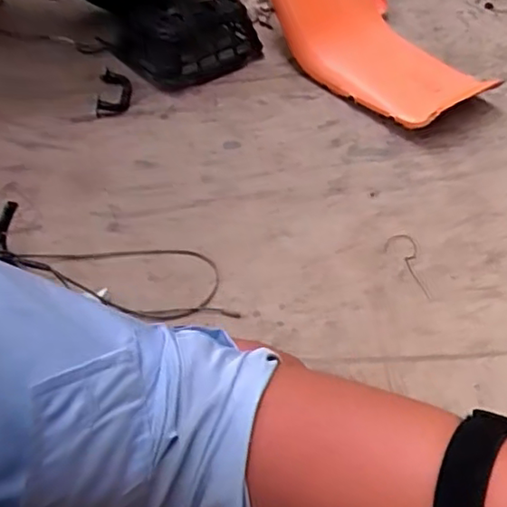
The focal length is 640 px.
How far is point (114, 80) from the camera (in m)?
1.416
